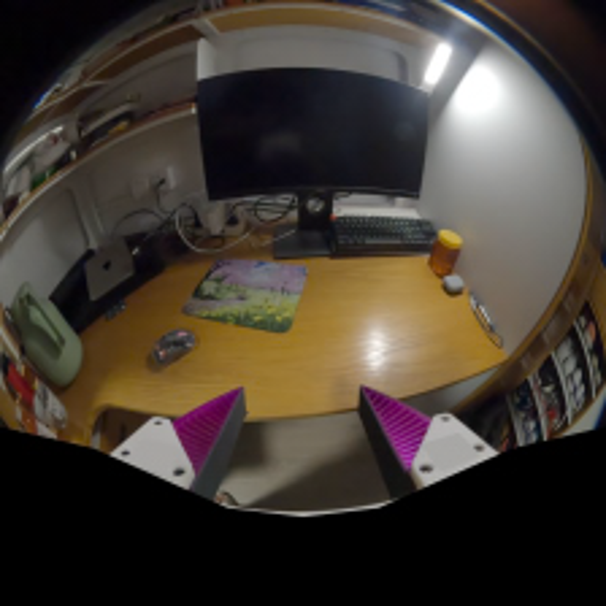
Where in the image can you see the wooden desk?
(339, 339)
